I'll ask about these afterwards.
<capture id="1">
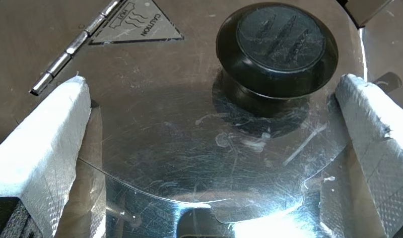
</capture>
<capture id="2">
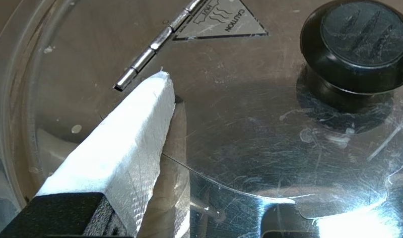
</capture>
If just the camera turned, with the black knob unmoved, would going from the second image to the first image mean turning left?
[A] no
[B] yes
[A] no

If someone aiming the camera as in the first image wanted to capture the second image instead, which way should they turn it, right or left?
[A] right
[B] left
[B] left

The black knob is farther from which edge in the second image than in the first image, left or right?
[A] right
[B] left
[B] left

